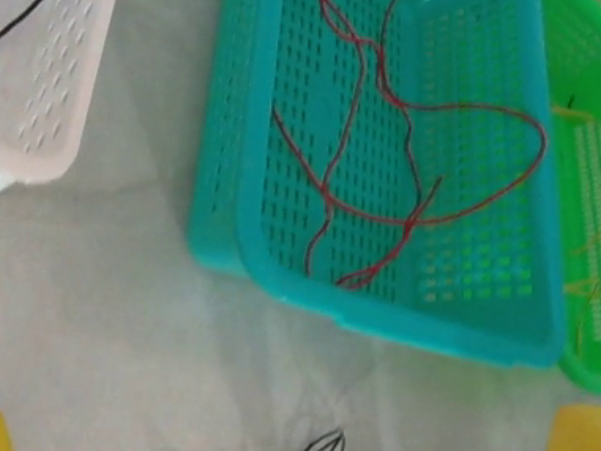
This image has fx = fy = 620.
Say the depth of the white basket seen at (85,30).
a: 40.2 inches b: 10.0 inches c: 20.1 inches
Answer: b
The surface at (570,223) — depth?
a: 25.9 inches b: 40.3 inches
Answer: a
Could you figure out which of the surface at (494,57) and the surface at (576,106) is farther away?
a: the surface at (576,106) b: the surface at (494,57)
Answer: a
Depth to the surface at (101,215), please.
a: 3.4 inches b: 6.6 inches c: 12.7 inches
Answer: c
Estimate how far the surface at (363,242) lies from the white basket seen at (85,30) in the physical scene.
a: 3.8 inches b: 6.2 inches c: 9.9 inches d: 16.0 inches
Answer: c
